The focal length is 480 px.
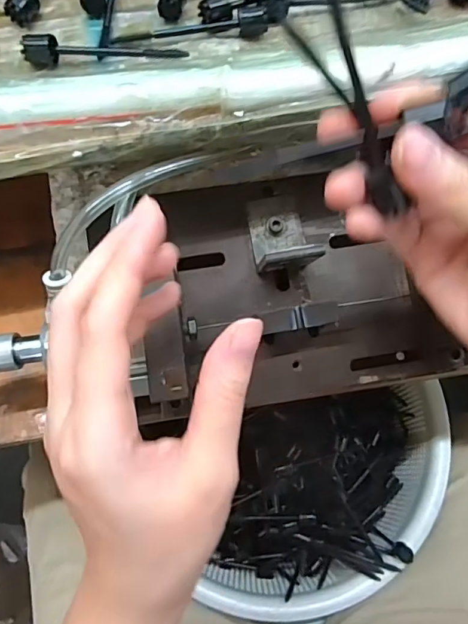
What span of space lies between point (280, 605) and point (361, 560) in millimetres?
86

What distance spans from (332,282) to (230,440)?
0.18 m

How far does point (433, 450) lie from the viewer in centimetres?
50.5

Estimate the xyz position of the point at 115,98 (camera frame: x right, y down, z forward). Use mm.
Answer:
(-58, -105, 232)

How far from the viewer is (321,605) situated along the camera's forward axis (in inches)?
17.80

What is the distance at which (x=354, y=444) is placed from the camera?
468 millimetres

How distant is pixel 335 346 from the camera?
0.32m

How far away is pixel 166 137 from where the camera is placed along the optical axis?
0.804 ft

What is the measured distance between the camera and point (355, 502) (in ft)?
1.59

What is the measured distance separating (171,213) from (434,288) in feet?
0.57

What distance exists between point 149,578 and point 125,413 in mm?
58

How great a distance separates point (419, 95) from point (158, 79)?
0.13 meters

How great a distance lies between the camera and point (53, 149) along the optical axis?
23.7cm

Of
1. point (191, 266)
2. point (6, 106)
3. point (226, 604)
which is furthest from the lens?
point (226, 604)

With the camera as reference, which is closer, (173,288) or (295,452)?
(173,288)

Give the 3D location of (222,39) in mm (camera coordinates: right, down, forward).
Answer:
(-6, -156, 267)

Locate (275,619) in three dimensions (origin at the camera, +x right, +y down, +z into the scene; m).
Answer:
(0.038, 0.278, 0.446)

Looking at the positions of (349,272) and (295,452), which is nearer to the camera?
(349,272)

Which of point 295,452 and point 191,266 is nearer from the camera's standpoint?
point 191,266

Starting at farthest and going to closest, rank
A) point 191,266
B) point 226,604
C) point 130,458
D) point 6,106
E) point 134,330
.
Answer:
point 226,604, point 191,266, point 6,106, point 134,330, point 130,458

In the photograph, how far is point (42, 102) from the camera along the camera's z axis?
0.23 metres

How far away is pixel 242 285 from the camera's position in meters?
0.32

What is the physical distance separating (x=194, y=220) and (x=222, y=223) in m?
0.02
